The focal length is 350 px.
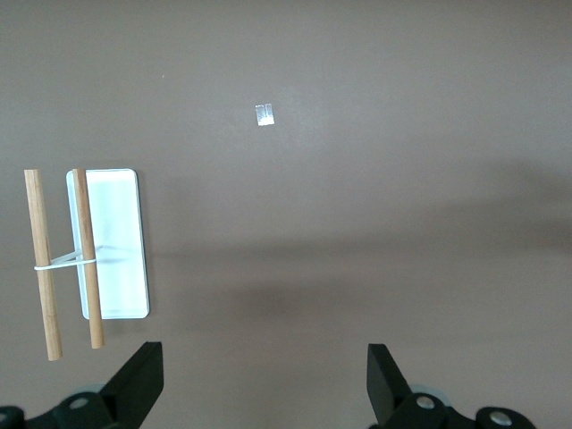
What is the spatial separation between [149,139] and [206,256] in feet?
0.665

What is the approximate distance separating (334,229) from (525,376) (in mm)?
414

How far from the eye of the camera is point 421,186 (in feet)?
1.774

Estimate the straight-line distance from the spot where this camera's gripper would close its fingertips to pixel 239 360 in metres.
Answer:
0.457

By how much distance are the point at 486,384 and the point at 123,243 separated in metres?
0.647

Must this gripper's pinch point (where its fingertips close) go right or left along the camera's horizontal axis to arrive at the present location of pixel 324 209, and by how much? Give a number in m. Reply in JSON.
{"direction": "right", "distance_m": 0.067}

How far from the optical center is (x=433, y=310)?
567 mm

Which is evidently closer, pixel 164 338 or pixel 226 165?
pixel 226 165

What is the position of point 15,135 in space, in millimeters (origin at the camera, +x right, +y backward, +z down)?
(-424, -533, -129)

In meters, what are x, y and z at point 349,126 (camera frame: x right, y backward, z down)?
(0.093, -0.529, -0.141)

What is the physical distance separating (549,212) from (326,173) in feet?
1.180

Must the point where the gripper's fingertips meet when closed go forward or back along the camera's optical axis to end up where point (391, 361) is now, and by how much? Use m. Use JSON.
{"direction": "back", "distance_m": 0.032}

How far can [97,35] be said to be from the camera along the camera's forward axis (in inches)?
20.21

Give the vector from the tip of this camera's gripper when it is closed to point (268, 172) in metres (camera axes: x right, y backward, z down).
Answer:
(-0.021, -0.375, -0.133)

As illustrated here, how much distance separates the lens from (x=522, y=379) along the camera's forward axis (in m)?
0.581

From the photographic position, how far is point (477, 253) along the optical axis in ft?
1.817

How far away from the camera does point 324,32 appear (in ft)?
1.678

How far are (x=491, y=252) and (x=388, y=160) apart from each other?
0.739ft

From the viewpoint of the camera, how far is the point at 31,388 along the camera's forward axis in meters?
0.588

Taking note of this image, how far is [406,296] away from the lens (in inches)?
22.19

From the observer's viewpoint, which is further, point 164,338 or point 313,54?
point 164,338

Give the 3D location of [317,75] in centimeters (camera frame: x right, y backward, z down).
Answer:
(4.4, -52.0, -21.5)

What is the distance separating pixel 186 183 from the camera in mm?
542

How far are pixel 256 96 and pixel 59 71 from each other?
0.990ft
